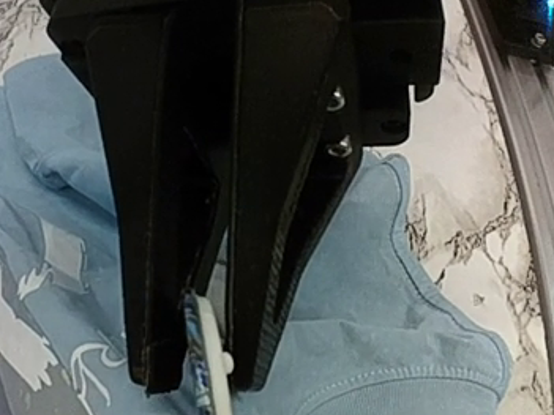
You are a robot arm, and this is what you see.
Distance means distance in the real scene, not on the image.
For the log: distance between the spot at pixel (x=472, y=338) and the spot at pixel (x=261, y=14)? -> around 17.7 cm
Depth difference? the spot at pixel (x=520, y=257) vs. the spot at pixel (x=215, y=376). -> around 16.1 cm
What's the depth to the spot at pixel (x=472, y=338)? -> around 22.1 cm
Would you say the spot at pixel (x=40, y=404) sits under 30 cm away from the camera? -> yes
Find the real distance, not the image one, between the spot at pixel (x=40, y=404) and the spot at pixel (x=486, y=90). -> around 31.2 cm
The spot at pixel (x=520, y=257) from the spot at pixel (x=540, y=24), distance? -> around 21.4 cm
